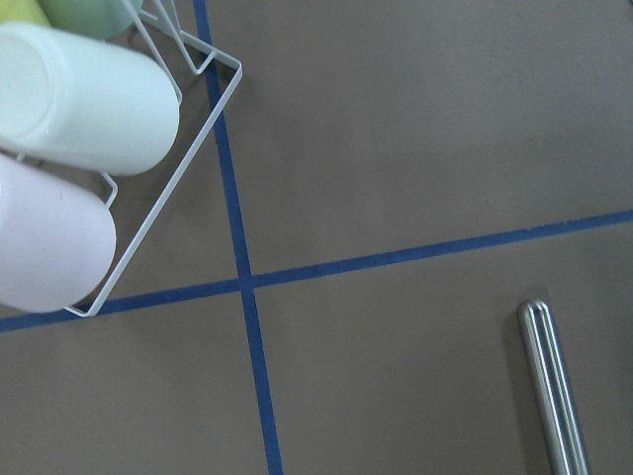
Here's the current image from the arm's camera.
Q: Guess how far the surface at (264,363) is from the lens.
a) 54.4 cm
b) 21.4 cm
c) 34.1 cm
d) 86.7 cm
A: c)
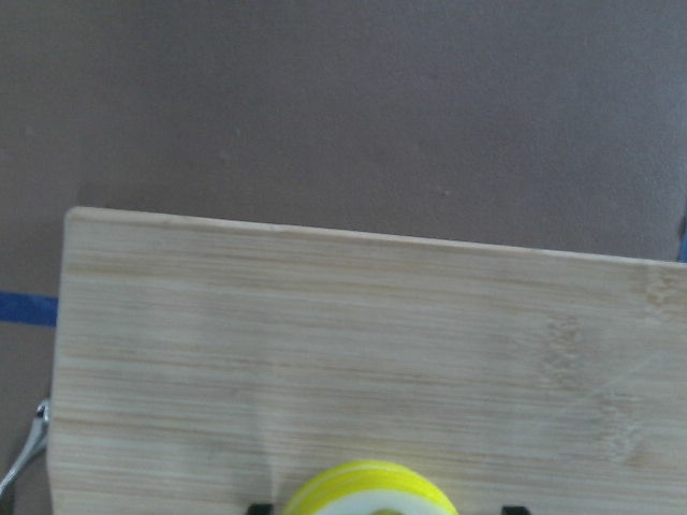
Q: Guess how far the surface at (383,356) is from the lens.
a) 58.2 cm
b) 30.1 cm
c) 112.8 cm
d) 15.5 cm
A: d)
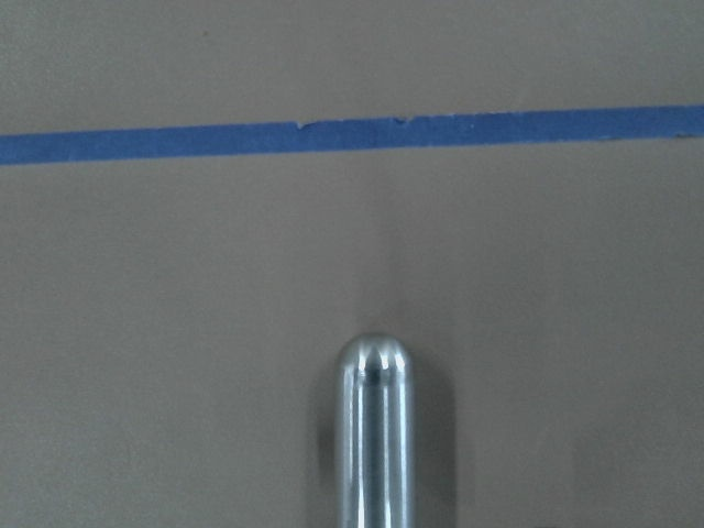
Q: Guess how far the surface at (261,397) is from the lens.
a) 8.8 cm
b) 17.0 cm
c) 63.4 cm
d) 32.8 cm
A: b)
